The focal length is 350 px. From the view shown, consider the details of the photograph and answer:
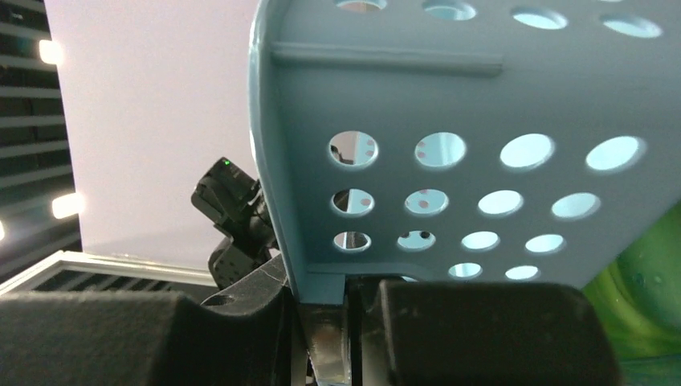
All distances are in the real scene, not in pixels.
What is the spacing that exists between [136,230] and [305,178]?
2.883ft

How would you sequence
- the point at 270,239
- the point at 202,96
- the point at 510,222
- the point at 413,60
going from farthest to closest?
the point at 202,96 > the point at 270,239 > the point at 510,222 > the point at 413,60

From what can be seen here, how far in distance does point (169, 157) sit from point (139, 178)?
93mm

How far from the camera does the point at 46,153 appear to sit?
1.970 m

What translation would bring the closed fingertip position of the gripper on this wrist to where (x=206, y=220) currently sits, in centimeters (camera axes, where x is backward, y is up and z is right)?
(-63.1, -4.7, -30.9)

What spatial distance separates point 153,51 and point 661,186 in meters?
0.791

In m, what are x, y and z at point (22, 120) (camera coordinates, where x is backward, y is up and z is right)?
(-1.831, 0.378, -1.726)

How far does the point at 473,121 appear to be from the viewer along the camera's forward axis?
0.062 metres

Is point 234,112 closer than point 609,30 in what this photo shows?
No

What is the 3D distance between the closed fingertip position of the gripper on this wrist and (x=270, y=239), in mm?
302

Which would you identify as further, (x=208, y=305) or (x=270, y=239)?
(x=270, y=239)

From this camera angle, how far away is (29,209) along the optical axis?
188.2 cm

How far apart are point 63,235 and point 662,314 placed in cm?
265.5

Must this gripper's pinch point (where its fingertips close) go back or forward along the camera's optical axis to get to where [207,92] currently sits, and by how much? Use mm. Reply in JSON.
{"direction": "forward", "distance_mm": 540}

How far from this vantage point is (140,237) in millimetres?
811

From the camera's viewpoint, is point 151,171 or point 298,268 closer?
point 298,268

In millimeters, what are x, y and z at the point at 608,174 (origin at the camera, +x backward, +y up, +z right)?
(-73, 3, 55)

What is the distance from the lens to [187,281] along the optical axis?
80.8 centimetres

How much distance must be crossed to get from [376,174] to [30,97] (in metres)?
2.542

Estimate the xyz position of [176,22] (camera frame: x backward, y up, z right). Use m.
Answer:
(-0.652, 0.319, -0.322)

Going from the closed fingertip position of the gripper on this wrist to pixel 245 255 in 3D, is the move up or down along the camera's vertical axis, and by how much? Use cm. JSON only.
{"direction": "down", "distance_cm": 6.1}

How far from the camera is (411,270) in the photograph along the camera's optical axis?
9.8 cm

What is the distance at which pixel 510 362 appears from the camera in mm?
30

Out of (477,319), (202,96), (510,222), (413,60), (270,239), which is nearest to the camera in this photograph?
(477,319)

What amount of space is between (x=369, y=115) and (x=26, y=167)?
2506 millimetres

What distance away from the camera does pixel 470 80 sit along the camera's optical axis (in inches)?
2.23

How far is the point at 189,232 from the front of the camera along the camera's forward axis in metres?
0.797
